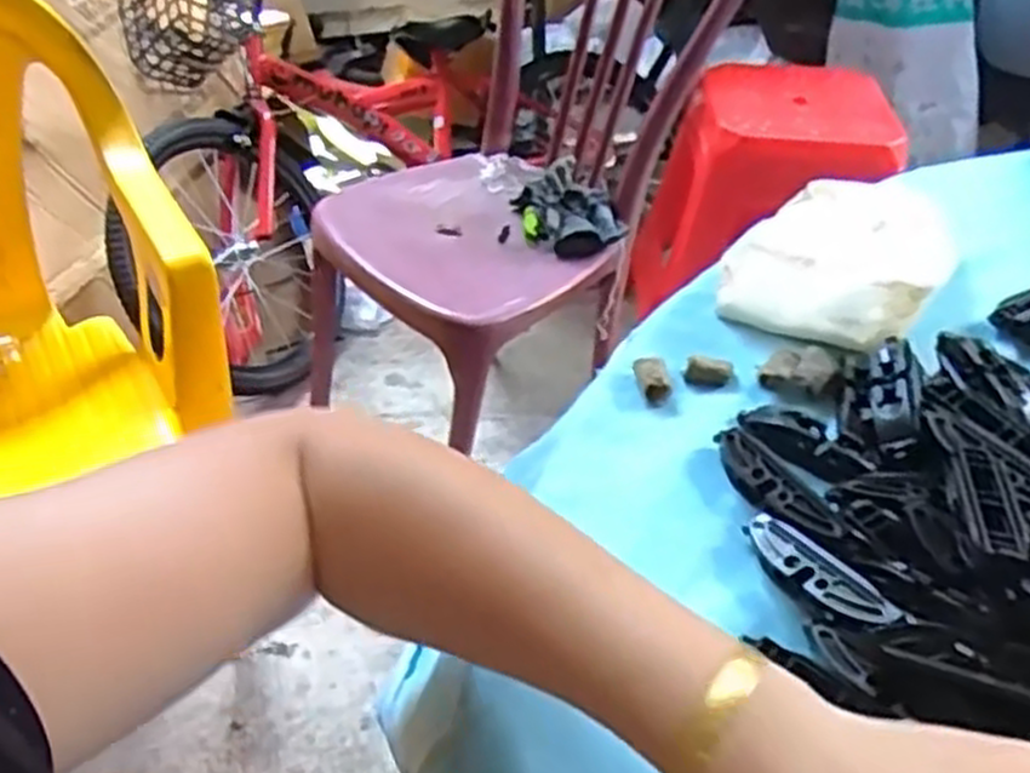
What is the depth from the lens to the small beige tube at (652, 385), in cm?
48.9
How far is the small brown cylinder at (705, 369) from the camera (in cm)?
49.9
